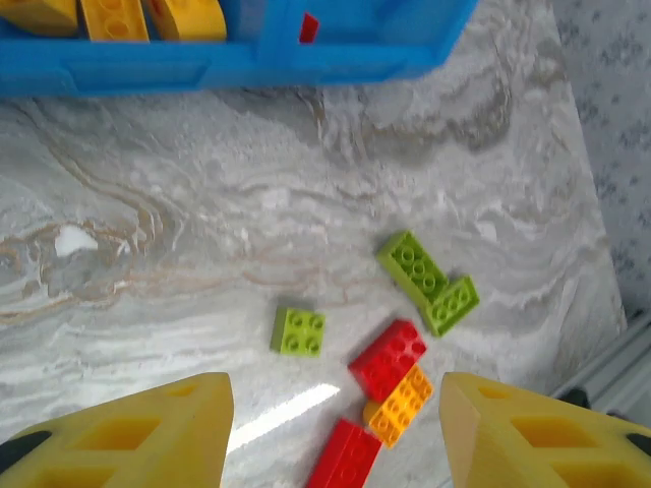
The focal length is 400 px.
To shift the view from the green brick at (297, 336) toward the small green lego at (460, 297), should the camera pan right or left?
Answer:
right
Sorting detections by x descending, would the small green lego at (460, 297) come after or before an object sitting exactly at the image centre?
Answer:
before
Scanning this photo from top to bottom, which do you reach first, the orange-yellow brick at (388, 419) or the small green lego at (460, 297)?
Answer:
the small green lego
